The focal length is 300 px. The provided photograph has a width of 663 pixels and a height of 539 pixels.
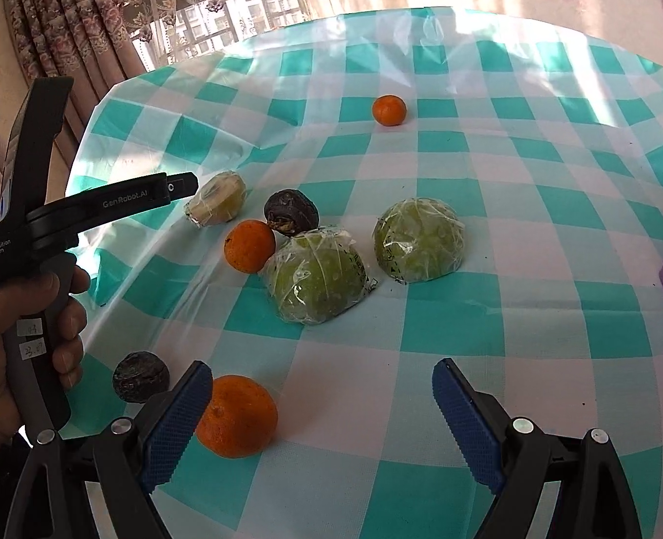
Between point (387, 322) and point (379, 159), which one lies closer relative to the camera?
point (387, 322)

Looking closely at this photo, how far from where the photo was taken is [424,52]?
37.1 centimetres

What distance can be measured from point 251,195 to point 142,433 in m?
0.269

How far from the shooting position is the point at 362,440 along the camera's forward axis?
4.74 inches

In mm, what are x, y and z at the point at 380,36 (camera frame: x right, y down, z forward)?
(81, -377, 372)

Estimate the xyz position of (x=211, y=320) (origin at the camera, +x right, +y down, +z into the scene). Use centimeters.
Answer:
(-8.2, 3.4, 19.1)

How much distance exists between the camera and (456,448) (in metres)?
0.107

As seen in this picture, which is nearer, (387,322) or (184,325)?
(387,322)

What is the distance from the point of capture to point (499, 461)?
57 mm

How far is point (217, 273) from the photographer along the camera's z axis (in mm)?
223

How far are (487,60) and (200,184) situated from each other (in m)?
0.462

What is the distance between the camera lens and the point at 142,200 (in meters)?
0.139

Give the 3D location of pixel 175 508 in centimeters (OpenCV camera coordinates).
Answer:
(-8.2, 12.6, 10.5)

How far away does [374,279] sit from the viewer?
0.182 metres

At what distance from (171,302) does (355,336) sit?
0.150m

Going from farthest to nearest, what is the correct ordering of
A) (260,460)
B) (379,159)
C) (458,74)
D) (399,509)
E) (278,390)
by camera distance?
(458,74) → (379,159) → (278,390) → (260,460) → (399,509)

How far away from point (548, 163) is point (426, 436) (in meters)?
0.286

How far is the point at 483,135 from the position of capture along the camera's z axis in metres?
0.293

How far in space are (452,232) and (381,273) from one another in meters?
0.051

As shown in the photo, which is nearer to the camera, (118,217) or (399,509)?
(399,509)

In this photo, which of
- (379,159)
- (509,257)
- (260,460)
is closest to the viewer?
(260,460)

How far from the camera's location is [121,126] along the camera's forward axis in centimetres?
27.9

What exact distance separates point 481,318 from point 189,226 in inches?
10.55
